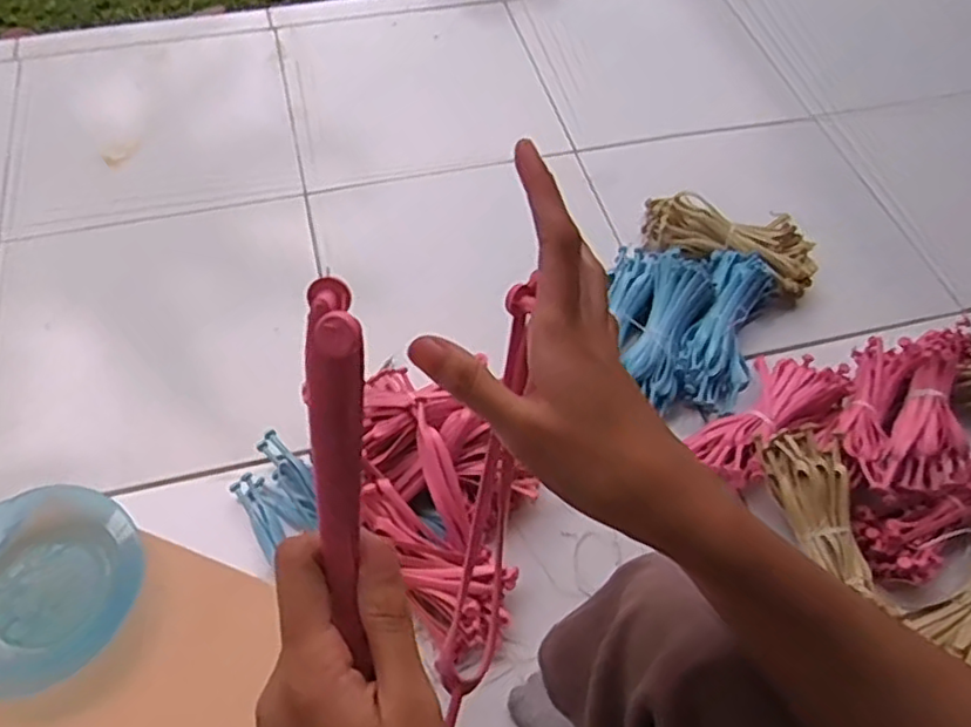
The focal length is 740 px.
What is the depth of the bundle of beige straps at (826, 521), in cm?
73.5
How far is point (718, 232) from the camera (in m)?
0.933
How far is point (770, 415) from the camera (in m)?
0.787
